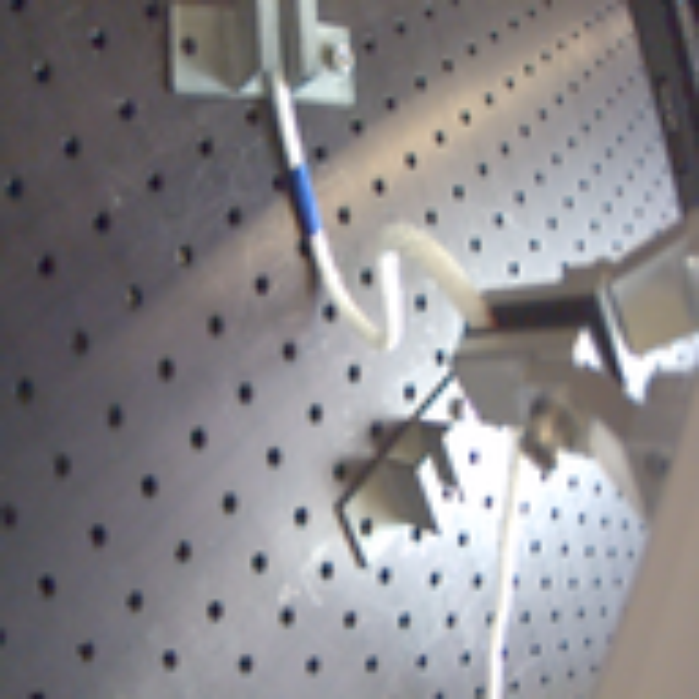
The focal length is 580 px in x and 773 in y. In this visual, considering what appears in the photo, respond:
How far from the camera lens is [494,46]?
1.077 ft

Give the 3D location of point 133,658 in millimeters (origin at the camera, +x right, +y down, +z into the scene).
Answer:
(-88, 91, 205)

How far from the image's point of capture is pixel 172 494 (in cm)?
21.6

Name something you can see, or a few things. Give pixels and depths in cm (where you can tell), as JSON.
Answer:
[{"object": "blue band", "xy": [308, 199]}, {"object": "clip", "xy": [259, 51], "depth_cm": 21.5}]

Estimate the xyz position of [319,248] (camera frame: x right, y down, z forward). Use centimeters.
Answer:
(-1.5, -3.5, 25.1)

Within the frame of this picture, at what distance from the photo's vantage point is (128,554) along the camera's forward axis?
0.205 metres

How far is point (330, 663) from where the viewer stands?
0.259 meters

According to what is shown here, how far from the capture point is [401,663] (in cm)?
28.5

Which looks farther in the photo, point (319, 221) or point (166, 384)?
point (319, 221)

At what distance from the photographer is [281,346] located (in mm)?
245

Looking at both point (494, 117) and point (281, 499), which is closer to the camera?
point (281, 499)

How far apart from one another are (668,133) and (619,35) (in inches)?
13.68

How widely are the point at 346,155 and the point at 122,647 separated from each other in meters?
0.190

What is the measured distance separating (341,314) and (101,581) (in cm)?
13.7

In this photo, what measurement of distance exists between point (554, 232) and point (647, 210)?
153mm

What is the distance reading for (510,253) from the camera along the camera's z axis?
33.4 centimetres

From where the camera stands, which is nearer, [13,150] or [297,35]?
[13,150]

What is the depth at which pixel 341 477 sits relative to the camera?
266 millimetres
